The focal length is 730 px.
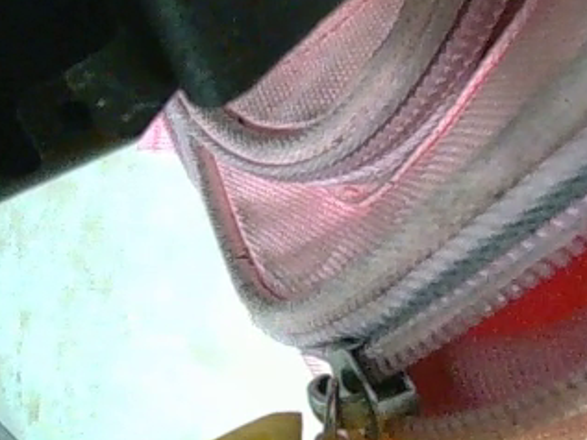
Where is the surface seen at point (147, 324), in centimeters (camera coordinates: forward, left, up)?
(31.9, 6.3, -4.5)

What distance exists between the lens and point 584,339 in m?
0.076

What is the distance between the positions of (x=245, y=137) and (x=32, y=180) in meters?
0.061

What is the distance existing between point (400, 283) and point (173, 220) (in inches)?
9.40

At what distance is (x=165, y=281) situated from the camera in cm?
31.1

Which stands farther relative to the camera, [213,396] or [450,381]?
[213,396]

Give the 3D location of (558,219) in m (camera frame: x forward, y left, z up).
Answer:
(0.067, -0.024, 0.000)

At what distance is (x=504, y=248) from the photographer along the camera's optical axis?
7.0 centimetres

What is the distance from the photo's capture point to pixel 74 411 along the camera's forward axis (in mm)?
356

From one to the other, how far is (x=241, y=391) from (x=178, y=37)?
23.6cm

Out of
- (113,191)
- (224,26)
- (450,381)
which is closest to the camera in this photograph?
(224,26)

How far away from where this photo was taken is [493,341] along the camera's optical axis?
0.082 metres

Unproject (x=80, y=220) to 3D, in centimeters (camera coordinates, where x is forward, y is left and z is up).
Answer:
(36.5, 10.6, 0.0)

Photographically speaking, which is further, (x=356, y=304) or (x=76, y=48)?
(x=356, y=304)

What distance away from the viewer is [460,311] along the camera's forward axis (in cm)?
7.4

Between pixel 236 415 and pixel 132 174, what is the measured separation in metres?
0.123

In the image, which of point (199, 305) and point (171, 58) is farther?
point (199, 305)

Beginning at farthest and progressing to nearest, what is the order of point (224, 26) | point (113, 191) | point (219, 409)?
1. point (113, 191)
2. point (219, 409)
3. point (224, 26)

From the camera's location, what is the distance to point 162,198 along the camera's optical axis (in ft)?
1.040

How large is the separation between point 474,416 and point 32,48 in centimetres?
5.8

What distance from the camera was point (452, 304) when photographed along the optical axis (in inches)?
2.93

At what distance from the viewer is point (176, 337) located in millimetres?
303
